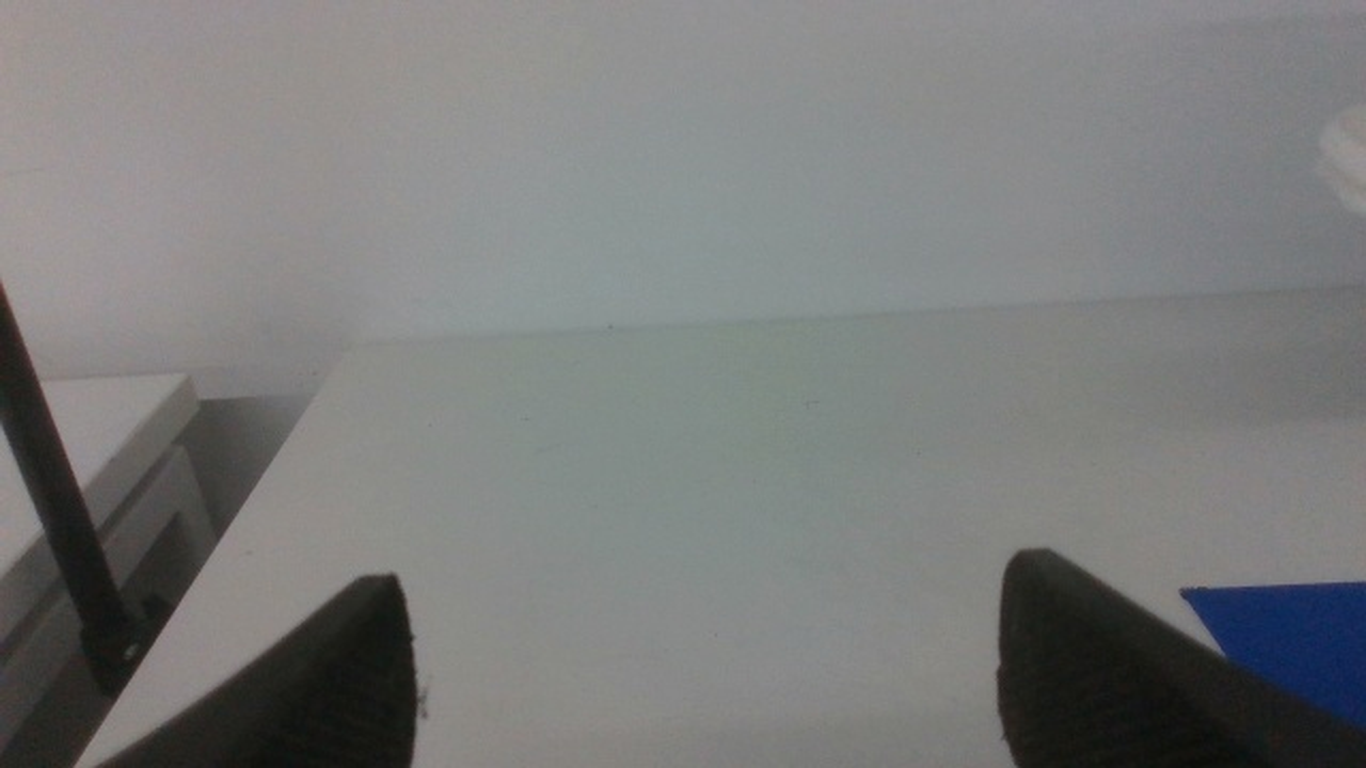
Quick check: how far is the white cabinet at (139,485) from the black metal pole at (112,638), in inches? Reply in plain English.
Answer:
Best guess: 5.5 inches.
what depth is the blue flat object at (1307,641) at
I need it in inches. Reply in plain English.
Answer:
13.7 inches from the camera.
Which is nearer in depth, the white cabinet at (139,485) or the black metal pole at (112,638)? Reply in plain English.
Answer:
the black metal pole
